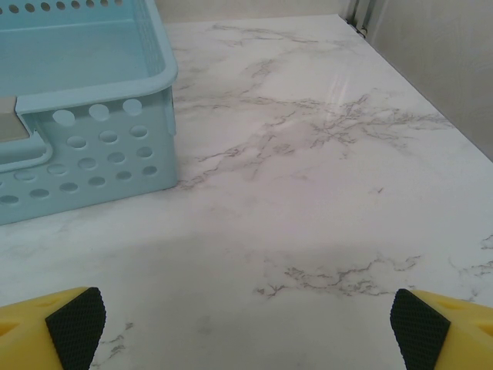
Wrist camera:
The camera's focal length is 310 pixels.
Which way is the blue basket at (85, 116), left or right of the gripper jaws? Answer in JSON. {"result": "left"}
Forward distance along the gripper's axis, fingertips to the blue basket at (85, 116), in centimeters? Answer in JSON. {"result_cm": 6.1}
